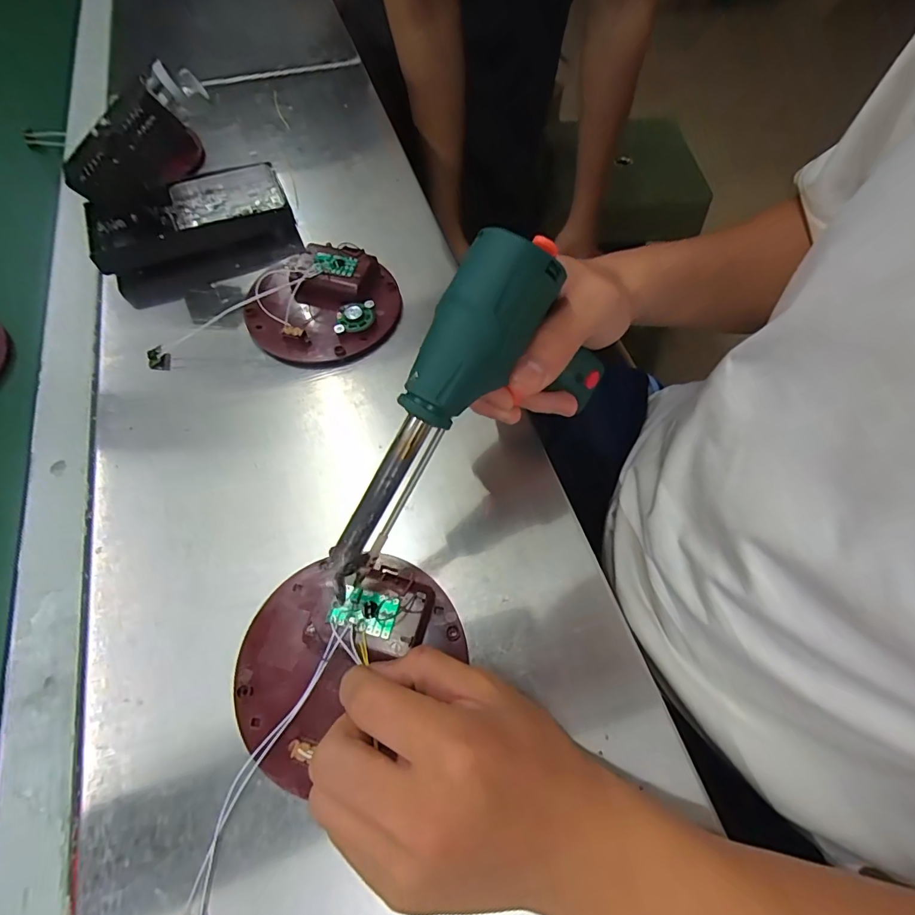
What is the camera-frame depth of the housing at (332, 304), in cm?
37.3
